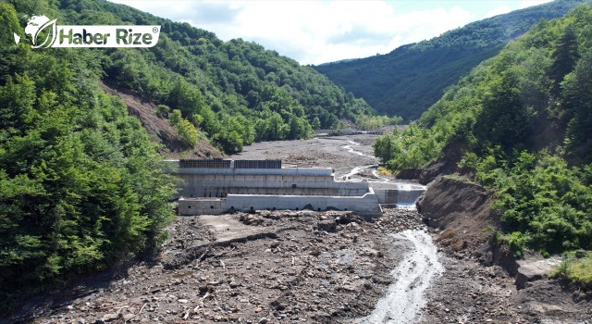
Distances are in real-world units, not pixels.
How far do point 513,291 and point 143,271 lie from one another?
23886 mm

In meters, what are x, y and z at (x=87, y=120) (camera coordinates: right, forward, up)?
(-18.42, 39.88, 3.64)

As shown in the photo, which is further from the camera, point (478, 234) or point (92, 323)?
point (478, 234)

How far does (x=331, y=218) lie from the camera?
142ft

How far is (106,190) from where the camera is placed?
97.5 feet

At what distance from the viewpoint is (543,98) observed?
48562 mm

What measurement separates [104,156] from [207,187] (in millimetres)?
18314

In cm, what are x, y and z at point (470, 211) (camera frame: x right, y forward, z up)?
(1577, 4084, -448)

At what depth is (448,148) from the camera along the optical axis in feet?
193

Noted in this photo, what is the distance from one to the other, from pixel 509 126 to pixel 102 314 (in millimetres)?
43747

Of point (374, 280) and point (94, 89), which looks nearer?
point (374, 280)

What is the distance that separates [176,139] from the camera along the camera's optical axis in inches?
2977

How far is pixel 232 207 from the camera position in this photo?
46.1 m

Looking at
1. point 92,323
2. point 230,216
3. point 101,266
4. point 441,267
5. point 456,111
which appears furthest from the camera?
point 456,111

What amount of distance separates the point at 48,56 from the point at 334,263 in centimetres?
3079

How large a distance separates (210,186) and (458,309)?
33.2 metres

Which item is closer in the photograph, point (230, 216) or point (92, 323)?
point (92, 323)

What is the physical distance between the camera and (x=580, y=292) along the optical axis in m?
25.1

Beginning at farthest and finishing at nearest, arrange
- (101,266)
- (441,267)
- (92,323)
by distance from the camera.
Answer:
(441,267), (101,266), (92,323)

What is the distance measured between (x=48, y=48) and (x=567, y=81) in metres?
52.2

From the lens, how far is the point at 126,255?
31.5 m

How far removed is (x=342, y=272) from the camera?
102 ft

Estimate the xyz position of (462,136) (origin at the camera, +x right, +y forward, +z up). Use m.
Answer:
(20.97, 57.03, 3.21)
